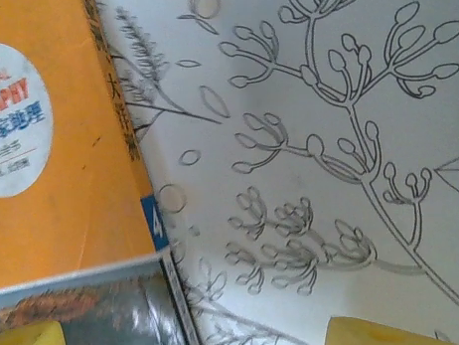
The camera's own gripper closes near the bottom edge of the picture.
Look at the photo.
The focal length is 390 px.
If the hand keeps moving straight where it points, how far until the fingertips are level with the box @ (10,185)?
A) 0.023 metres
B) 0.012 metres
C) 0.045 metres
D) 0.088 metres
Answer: C
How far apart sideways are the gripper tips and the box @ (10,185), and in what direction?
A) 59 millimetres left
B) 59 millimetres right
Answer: A
